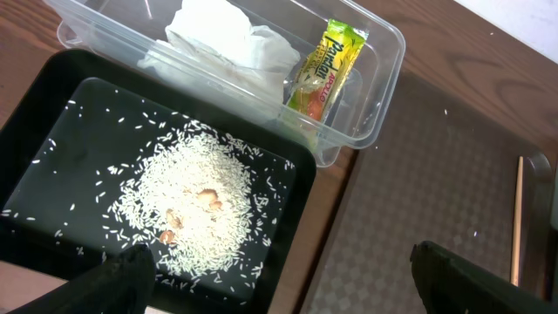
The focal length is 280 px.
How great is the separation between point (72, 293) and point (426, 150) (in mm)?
401

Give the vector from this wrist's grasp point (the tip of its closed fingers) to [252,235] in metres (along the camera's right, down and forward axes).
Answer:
(-0.030, 0.050, 0.211)

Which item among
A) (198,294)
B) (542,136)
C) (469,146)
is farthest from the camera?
(542,136)

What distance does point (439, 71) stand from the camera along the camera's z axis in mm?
410

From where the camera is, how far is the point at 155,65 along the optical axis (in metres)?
0.27

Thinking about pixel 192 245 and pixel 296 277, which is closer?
pixel 192 245

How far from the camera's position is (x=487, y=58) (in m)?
0.44

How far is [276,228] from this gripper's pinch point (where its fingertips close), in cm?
22.3

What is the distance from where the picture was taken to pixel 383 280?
333mm

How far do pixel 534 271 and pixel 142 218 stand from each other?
0.50 metres

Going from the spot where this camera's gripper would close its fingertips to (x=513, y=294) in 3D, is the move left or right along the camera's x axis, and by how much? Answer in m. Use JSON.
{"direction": "right", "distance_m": 0.051}

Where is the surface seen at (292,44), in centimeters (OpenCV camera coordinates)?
(1.4, -13.8, 34.7)

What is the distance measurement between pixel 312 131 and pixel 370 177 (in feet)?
0.46

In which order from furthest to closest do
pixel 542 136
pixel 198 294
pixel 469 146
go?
pixel 542 136
pixel 469 146
pixel 198 294

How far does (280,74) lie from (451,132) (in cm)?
25.9

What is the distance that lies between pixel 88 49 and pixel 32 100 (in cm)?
7.5

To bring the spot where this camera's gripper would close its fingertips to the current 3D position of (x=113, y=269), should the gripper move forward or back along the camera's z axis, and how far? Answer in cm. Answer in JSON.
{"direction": "back", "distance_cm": 2.1}

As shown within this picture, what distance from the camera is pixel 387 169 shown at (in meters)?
0.36

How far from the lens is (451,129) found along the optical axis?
395 millimetres

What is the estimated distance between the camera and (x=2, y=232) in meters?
0.25

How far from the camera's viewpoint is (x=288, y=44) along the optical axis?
1.116ft

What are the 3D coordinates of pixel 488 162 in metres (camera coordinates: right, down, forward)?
(0.296, 0.007, 0.400)

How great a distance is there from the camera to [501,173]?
0.40 m

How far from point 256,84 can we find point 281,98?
0.03 m

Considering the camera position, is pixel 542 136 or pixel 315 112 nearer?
pixel 315 112

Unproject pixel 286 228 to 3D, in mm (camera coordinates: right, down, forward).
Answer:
(6, 77, 307)

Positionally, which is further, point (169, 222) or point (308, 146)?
point (308, 146)
